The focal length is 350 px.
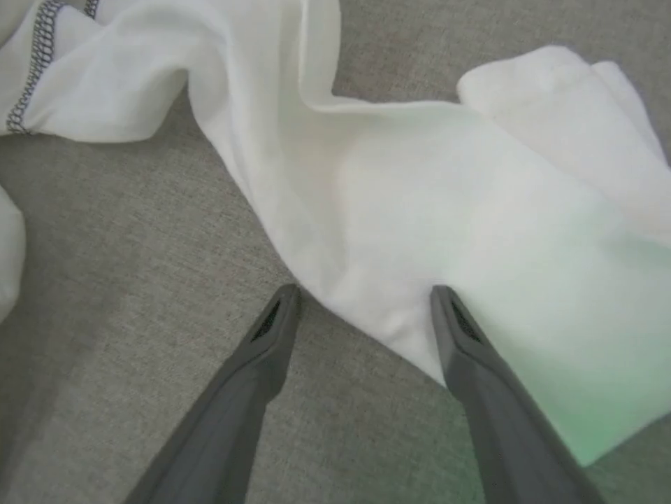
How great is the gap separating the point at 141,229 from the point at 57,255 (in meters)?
0.034

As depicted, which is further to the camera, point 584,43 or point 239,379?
point 584,43

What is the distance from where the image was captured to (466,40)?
124mm

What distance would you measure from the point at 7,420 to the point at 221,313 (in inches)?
3.25

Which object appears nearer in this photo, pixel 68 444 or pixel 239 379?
pixel 239 379

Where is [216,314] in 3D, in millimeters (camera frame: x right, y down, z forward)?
(-38, 20, 113)

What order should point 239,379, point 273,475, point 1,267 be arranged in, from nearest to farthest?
point 239,379 → point 273,475 → point 1,267

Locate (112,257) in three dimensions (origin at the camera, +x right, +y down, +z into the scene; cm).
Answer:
(-7.7, 0.2, 12.5)

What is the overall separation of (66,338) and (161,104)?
0.086 m

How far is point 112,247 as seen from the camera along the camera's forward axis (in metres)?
0.126

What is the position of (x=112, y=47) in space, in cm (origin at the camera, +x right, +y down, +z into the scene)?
(-7.5, -6.9, 12.0)

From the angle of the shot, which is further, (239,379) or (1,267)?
(1,267)

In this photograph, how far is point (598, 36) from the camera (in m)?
0.117

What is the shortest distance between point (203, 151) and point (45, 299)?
0.249 feet

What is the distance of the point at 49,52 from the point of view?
0.145m

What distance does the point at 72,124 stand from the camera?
128mm

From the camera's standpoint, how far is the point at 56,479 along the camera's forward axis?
4.38 inches

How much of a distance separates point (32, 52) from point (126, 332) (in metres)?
0.128

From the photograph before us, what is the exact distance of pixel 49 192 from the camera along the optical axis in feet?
0.450

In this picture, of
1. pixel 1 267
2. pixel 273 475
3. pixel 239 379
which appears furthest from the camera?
pixel 1 267

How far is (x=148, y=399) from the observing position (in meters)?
0.111

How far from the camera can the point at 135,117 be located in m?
0.122

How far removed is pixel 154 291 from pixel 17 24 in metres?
0.144
